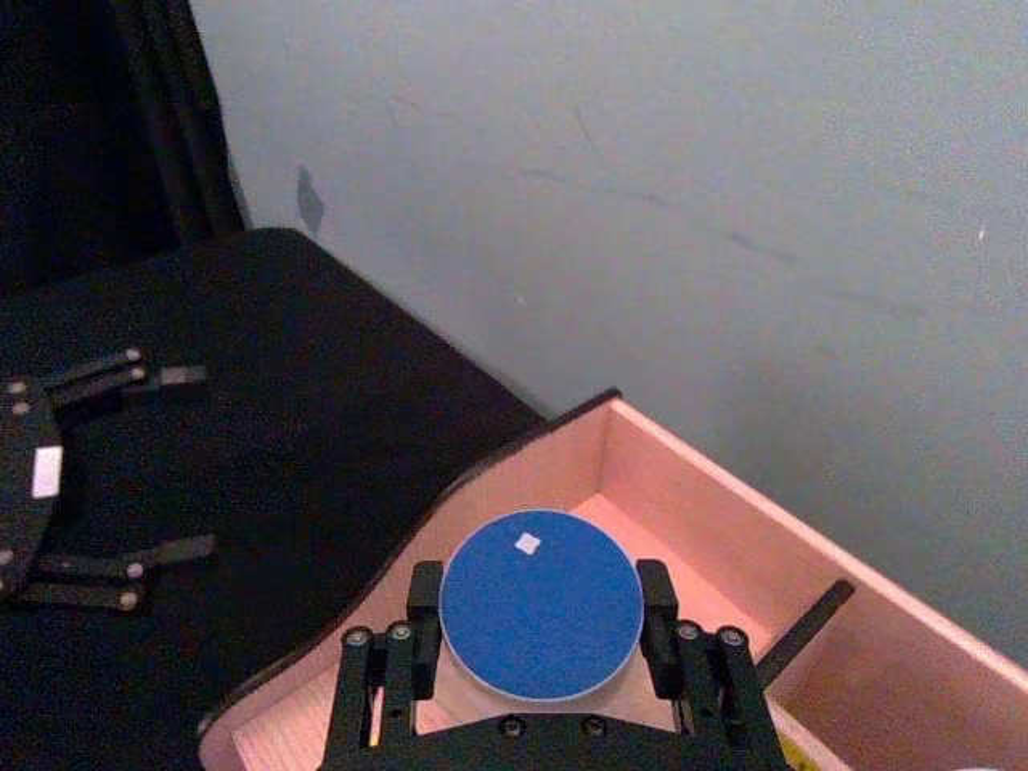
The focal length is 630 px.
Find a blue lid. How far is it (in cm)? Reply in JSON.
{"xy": [542, 603], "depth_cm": 14.2}
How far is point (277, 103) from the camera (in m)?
0.630
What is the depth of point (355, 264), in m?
0.639
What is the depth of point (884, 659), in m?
0.199
